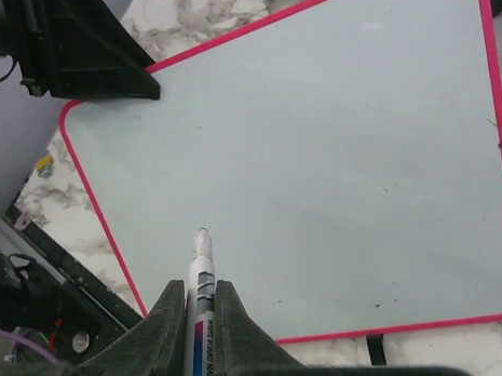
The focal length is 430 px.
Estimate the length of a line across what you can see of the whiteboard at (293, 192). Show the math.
True span ~ 27.7 cm
Endpoints: (269, 18), (313, 338)
Span in pixels = sqrt((313 - 269)**2 + (338 - 18)**2) = 323 px
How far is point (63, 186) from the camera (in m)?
0.70
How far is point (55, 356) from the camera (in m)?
0.59
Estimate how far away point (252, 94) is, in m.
0.32
